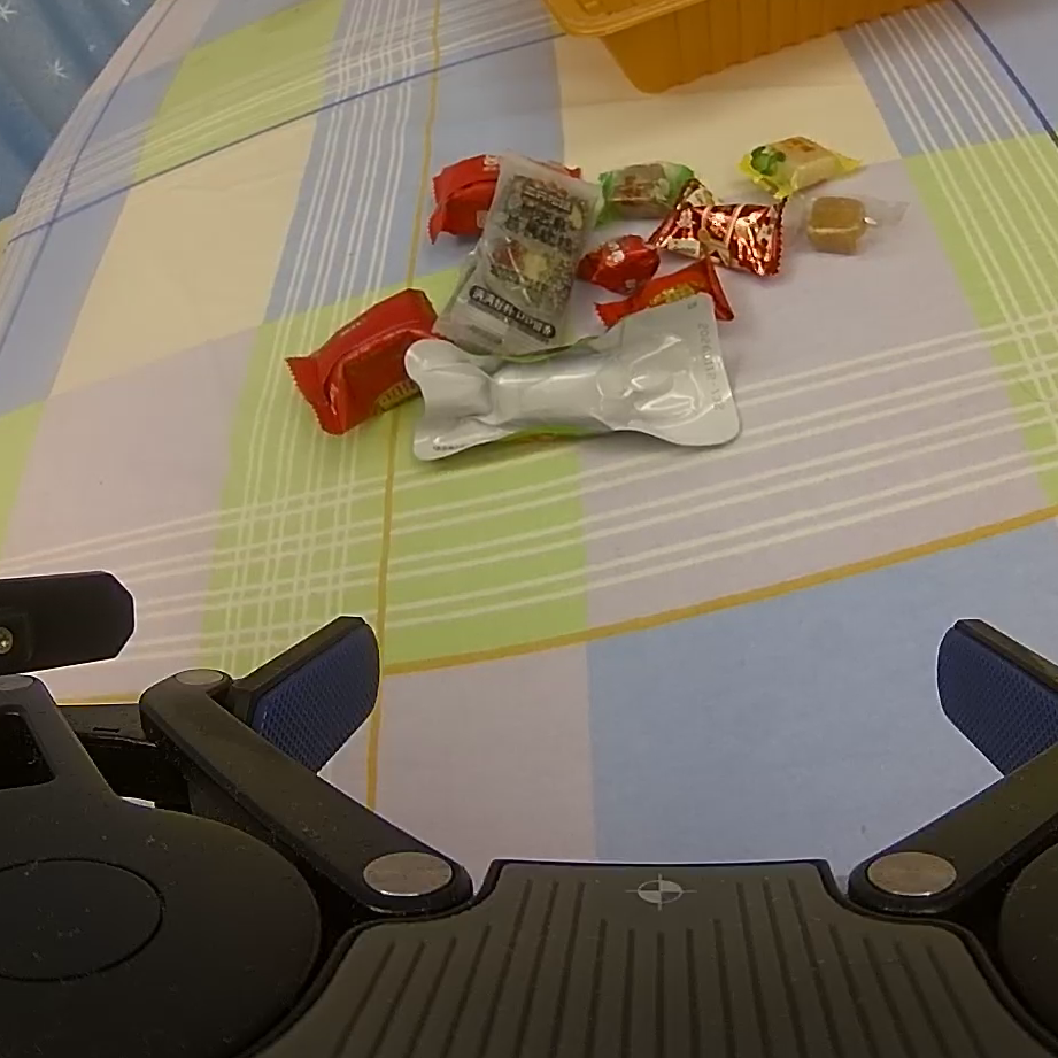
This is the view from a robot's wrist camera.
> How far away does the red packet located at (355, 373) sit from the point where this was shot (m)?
0.30 m.
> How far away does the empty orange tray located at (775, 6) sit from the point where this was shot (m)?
0.37 m.
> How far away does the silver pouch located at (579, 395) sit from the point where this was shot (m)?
0.29 m.
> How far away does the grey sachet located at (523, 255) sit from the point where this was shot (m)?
0.32 m.
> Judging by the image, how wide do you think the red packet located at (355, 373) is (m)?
0.04 m.
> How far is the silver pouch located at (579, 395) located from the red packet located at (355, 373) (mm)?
87 mm.
